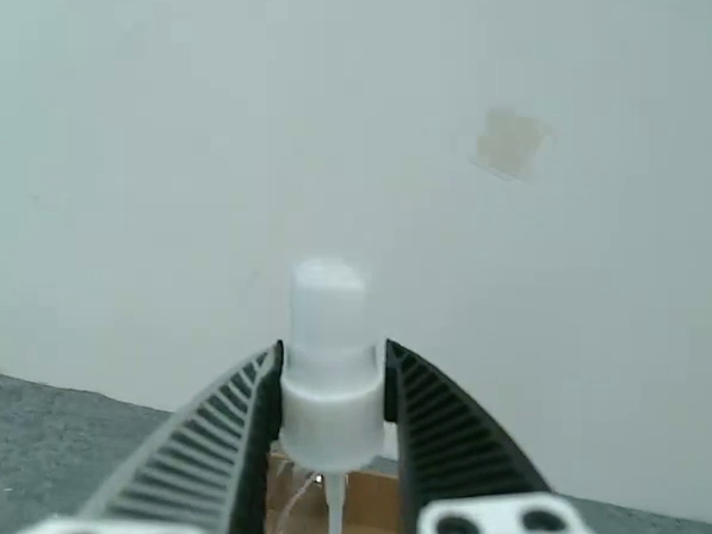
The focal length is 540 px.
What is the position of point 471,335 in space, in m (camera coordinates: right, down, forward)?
(0.124, 0.073, 0.574)

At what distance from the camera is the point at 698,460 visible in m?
0.669

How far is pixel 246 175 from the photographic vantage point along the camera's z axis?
0.496m

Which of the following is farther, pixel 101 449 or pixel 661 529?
pixel 661 529

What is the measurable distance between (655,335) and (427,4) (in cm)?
43.5

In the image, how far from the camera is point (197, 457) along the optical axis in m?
0.087

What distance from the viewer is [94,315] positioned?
50.7cm

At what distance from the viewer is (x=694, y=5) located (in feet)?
1.667

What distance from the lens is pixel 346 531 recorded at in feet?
1.522

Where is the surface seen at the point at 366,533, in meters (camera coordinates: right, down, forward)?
(0.009, 0.232, 0.468)

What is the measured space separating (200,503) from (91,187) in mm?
467

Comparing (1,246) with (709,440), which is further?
(709,440)

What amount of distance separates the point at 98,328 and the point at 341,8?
0.366m

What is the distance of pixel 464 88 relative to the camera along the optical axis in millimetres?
502

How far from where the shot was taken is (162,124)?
47.6 cm

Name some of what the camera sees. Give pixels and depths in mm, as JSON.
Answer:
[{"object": "wall", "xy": [518, 222], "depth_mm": 546}]

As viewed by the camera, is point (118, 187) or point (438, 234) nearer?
point (118, 187)

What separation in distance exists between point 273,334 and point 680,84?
473mm
